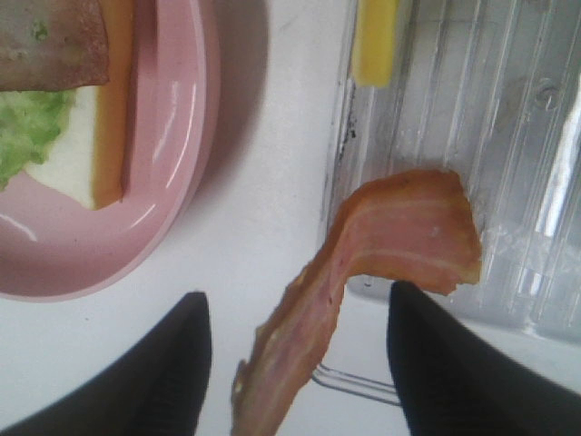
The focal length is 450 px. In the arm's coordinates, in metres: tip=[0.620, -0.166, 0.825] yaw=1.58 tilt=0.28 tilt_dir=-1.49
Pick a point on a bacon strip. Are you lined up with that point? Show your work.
Bacon strip: pixel (399, 245)
Where the gripper would land: (291, 319)
Offset right in the image: about 0.026 m
Offset up in the image: about -0.005 m (measured parallel to the ground, though from here the point appears above the landing spot)
Image right, in the arm's axes = (cos(yaw), sin(yaw)) = (cos(1.58), sin(1.58)) = (-0.009, 1.000)
Image up, in the arm's axes = (-sin(yaw), cos(yaw)) = (-1.000, -0.009)
Move = offset right * image right + offset up * image up = 0.026 * (-0.009, 1.000) + (-0.005) * (-1.000, -0.009) = (0.005, 0.026) m
Goal = tip + move = (0.620, -0.166) + (0.005, 0.026) = (0.625, -0.140) m
Length of the move = sqrt(0.005^2 + 0.026^2) = 0.026 m
Lined up (within 0.02 m)? 0.026 >= 0.02, so no
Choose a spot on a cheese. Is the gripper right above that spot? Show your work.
Cheese: pixel (375, 40)
Where the gripper would land: (291, 319)
Offset right in the image: about 0.017 m
Offset up in the image: about 0.071 m
Image right, in the arm's axes = (cos(yaw), sin(yaw)) = (cos(1.58), sin(1.58)) = (-0.009, 1.000)
Image up, in the arm's axes = (-sin(yaw), cos(yaw)) = (-1.000, -0.009)
Move = offset right * image right + offset up * image up = 0.017 * (-0.009, 1.000) + 0.071 * (-1.000, -0.009) = (-0.071, 0.016) m
Goal = tip + move = (0.620, -0.166) + (-0.071, 0.016) = (0.549, -0.150) m
Length of the move = sqrt((-0.071)^2 + 0.016^2) = 0.073 m
Lined up (within 0.02 m)? 0.073 >= 0.02, so no
